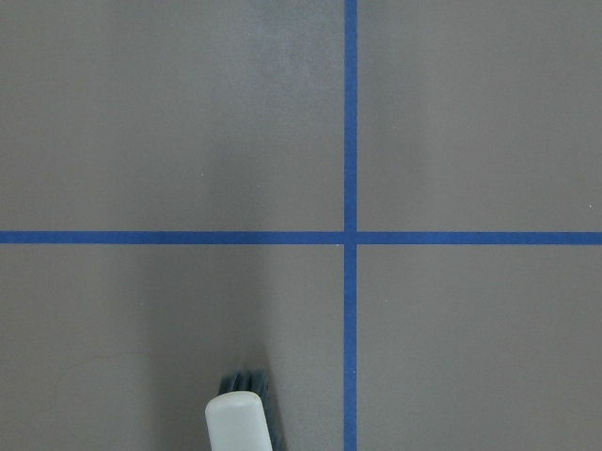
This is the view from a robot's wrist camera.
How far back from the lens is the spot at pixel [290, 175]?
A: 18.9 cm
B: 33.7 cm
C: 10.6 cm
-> B
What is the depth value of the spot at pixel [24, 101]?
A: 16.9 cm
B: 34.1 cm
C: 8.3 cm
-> B
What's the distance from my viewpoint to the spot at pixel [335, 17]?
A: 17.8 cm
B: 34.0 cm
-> B
